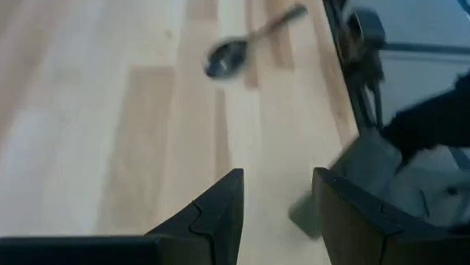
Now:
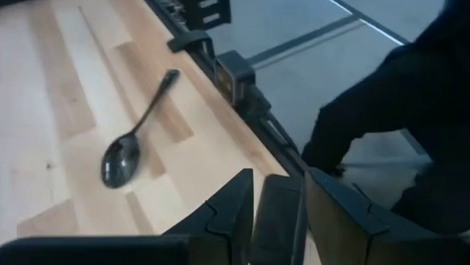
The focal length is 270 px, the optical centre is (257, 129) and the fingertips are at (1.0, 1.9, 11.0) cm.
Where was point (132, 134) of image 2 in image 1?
[244, 43]
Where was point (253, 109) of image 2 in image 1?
[362, 72]
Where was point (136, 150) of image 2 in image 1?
[240, 56]
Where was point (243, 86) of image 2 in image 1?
[366, 47]
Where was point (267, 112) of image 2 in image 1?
[375, 81]
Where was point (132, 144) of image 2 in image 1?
[238, 50]
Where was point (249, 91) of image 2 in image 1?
[370, 54]
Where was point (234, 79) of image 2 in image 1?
[363, 36]
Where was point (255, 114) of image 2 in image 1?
[362, 78]
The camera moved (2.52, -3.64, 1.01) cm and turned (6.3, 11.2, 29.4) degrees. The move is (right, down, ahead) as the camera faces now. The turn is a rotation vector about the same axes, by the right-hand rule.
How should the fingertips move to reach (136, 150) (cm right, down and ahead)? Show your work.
In image 1: (240, 56)
Lens distortion: small
Corrected for the turn = (240, 56) rotated by (-6.3, -11.2, -29.4) degrees = (161, 115)
Disparity in y = 115 - 150 = -35 px
Pixels from centre = 115 - 129 = -14 px
Depth = (focal length * move down - pixels from centre * move ahead) / disparity = (270 * (-3.64) - (-14) * 1.01) / (-35) = (-982.8 - (-14.14)) / (-35) = -968.66 / (-35) = 27.7 cm
Right of the camera ≈ -12.6 cm
Down from the camera ≈ 2.2 cm
Offset = (right, down, depth) - fingertips = (-12.6, 2.2, 27.7) - (1.0, 1.9, 11.0) = (-13.6, 0.3, 16.7) cm
Is that point where the fingertips would close? no
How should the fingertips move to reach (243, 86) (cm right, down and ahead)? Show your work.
In image 1: (366, 47)
Lens distortion: small
Corrected for the turn = (366, 47) rotated by (-6.3, -11.2, -29.4) degrees = (266, 53)
Disparity in y = 53 - 86 = -33 px
Pixels from centre = 53 - 129 = -76 px
Depth = (focal length * move down - pixels from centre * move ahead) / disparity = (270 * (-3.64) - (-76) * 1.01) / (-33) = (-982.8 - (-76.76)) / (-33) = -906.04 / (-33) = 27.5 cm
Right of the camera = (x - centre x) * depth / focal length = (243 - 257) * 27.5 / 270 = -1.4 cm
Down from the camera = (y - centre y) * depth / focal length = (86 - 129) * 27.5 / 270 = -4.4 cm
Offset = (right, down, depth) - fingertips = (-1.4, -4.4, 27.5) - (1.0, 1.9, 11.0) = (-2.4, -6.3, 16.5) cm
Is that point where the fingertips would close? no
